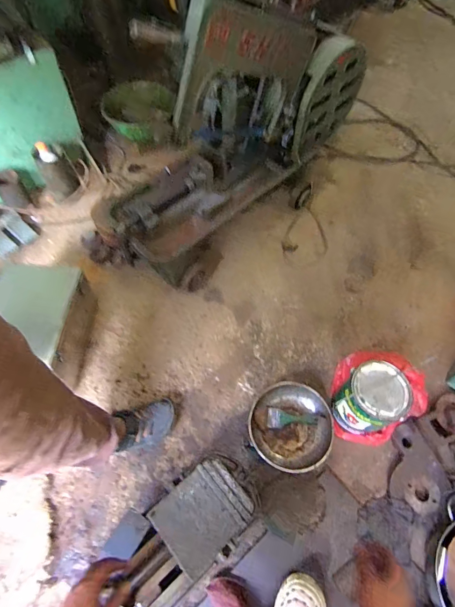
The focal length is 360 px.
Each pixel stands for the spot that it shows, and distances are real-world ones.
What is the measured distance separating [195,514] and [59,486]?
44.9cm

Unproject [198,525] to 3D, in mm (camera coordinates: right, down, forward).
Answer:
(-73, 563, 921)

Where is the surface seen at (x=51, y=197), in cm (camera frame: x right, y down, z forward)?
(-81.8, -49.0, 165.3)

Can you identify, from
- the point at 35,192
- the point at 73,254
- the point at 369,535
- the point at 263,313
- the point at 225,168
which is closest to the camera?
the point at 369,535

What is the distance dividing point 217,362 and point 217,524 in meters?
0.495

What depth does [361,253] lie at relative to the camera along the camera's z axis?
1.523 m

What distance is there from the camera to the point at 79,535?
1.029 m

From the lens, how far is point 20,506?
1055 millimetres

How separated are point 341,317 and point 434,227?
0.715 meters

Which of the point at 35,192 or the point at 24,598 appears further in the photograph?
the point at 35,192

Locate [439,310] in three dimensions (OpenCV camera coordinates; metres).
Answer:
(0.820, 0.029, 1.406)

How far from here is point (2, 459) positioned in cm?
53.1

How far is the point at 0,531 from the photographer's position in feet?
3.361

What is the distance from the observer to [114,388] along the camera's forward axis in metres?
1.228

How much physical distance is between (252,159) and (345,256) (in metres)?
0.549

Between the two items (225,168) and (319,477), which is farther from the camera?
(225,168)

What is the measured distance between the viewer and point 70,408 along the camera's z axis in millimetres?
675

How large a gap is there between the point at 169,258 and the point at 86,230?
0.646 m

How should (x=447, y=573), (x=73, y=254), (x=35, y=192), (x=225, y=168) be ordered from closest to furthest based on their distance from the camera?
(x=447, y=573)
(x=225, y=168)
(x=73, y=254)
(x=35, y=192)

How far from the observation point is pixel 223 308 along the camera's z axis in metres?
1.371

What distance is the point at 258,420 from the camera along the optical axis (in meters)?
1.131

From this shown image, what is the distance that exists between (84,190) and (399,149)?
5.561 ft

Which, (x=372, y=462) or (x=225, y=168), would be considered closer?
(x=372, y=462)
